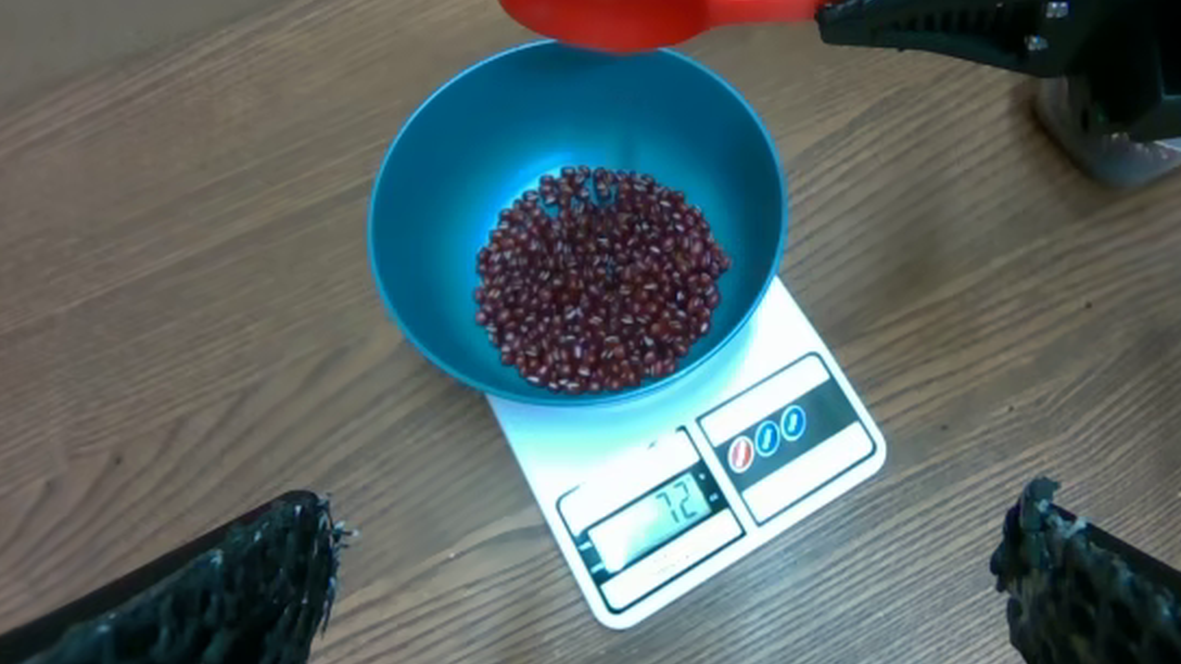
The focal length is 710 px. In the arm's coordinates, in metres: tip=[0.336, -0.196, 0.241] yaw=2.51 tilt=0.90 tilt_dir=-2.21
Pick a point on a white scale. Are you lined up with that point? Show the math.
White scale: at (697, 478)
Spot straight below the gripper: (670, 593)
Gap right in the picture ≈ 0.012 m
Gap up in the picture ≈ 0.048 m
Picture right, in the arm's axes = (cos(yaw), sin(yaw)) = (cos(2.51), sin(2.51)) = (-0.807, 0.590)
Picture up, in the arm's axes = (-sin(yaw), cos(yaw)) = (-0.590, -0.807)
Move = gap right × picture right + gap up × picture up = 0.012 × (-0.807, 0.590) + 0.048 × (-0.590, -0.807) = (-0.038, -0.032) m
Goal = tip + move = (0.336, -0.196) + (-0.038, -0.032) = (0.298, -0.228) m
Distance to move = √((-0.038)² + (-0.032)²) = 0.050 m
Lined up (within 0.02 m)? 0.050 ≥ 0.02, so no
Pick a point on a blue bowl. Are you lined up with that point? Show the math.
Blue bowl: at (578, 218)
Spot straight below the gripper: (670, 593)
Gap right in the picture ≈ -0.047 m
Gap up in the picture ≈ 0.166 m
Picture right, in the arm's axes = (cos(yaw), sin(yaw)) = (cos(2.51), sin(2.51)) = (-0.807, 0.590)
Picture up, in the arm's axes = (-sin(yaw), cos(yaw)) = (-0.590, -0.807)
Move = gap right × picture right + gap up × picture up = -0.047 × (-0.807, 0.590) + 0.166 × (-0.590, -0.807) = (-0.060, -0.162) m
Goal = tip + move = (0.336, -0.196) + (-0.060, -0.162) = (0.276, -0.358) m
Distance to move = √((-0.060)² + (-0.162)²) = 0.173 m
Lined up (within 0.02 m)? 0.173 ≥ 0.02, so no
